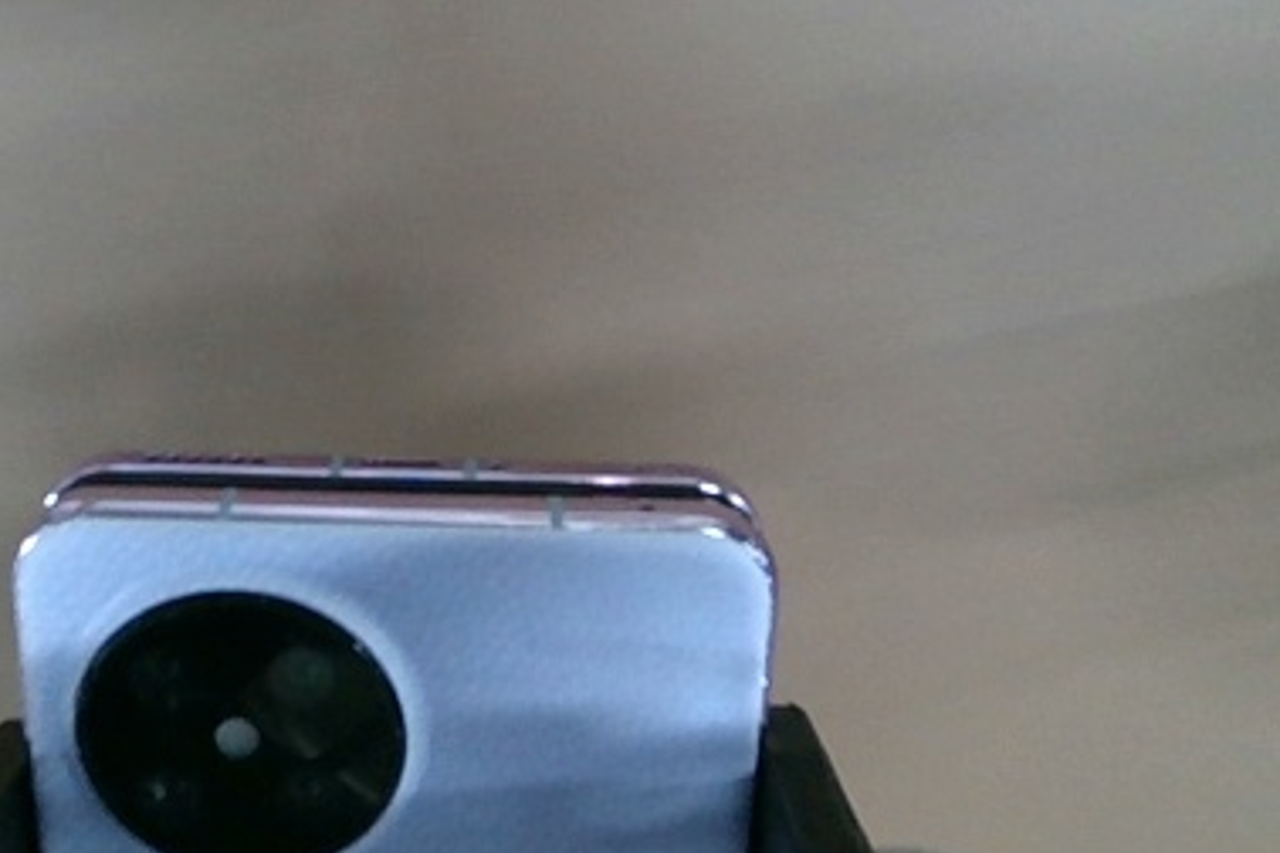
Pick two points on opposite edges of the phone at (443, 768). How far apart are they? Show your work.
Real size ≈ 7.5 cm
Edges: (35, 768), (753, 768)
Size in the image = 753 − 35 = 718 px
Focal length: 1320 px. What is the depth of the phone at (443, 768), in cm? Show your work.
Distance from the camera = focal length × real size / size in the image = 1320 × 7.5 / 718 = 13.8 cm
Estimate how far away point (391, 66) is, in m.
0.240
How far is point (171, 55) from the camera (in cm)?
24.3
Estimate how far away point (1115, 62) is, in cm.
22.7
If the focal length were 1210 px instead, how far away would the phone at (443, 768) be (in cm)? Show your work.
Distance from the camera = focal length × real size / size in the image = 1210 × 7.5 / 718 = 12.6 cm
